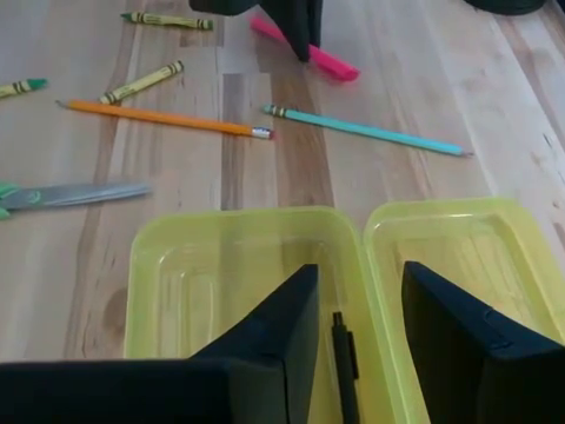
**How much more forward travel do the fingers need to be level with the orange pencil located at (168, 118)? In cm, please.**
23.5 cm

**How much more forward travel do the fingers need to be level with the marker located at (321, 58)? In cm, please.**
30.3 cm

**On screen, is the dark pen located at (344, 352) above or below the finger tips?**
below

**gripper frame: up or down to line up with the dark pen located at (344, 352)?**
down

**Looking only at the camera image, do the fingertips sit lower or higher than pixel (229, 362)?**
higher

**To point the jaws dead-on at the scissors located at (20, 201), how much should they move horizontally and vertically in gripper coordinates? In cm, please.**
left 23.0 cm, down 3.4 cm

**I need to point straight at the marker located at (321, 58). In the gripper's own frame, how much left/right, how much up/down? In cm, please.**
left 1.2 cm, up 6.5 cm

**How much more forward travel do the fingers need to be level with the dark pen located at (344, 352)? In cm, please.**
9.9 cm

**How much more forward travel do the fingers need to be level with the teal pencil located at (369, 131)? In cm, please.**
24.5 cm

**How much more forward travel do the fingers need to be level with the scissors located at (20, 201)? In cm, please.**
16.2 cm

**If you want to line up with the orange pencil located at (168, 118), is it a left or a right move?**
left

